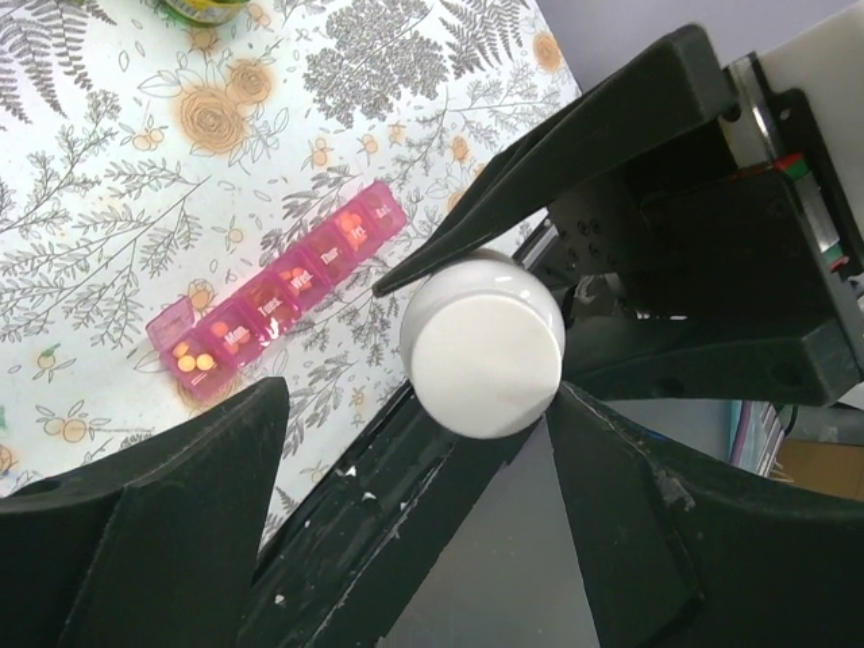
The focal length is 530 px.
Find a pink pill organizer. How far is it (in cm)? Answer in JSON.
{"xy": [205, 351], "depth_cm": 32.6}
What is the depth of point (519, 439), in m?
0.502
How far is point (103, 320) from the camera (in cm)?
30.7
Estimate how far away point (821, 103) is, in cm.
12.0
